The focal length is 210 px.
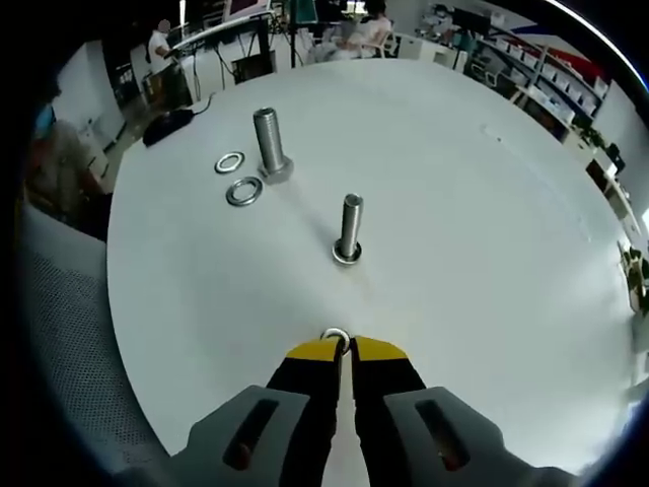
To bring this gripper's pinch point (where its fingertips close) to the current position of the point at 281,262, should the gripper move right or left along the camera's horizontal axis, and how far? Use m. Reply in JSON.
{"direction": "left", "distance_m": 0.052}

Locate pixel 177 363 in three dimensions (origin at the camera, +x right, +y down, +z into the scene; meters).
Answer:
(-0.115, 0.087, 0.102)

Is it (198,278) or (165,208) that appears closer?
(198,278)

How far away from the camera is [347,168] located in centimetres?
19.7

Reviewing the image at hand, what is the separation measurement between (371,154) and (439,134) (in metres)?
0.13

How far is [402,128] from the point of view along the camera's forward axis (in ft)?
0.81

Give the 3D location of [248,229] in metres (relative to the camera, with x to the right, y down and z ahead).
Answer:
(-0.071, -0.010, 0.159)

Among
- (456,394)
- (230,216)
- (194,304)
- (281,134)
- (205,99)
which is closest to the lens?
(456,394)

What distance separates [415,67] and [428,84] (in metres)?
0.22

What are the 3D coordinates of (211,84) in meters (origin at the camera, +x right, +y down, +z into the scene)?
(-1.023, -1.262, 1.136)

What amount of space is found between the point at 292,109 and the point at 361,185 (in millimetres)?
188

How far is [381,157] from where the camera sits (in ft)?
0.69

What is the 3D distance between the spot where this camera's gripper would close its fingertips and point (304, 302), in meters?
0.04

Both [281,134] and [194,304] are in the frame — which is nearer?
[194,304]

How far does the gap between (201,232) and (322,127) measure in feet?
0.61

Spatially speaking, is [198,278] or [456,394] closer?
[456,394]

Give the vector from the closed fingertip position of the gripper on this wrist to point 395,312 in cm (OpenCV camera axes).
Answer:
(2.6, -0.9, 0.4)

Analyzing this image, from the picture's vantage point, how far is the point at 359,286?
14.0cm

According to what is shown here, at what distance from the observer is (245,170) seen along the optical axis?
0.638ft

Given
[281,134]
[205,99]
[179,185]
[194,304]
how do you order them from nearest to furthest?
[194,304] < [179,185] < [281,134] < [205,99]

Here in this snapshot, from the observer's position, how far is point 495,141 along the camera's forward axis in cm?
27.1

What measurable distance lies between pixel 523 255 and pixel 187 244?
316 mm

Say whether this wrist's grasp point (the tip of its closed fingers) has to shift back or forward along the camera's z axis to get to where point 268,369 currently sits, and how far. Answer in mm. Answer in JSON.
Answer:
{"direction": "back", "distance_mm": 18}

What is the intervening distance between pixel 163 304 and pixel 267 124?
0.16 meters

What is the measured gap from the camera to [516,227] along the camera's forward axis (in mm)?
174

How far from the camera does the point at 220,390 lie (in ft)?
0.32

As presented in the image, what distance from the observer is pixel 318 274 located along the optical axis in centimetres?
14.3
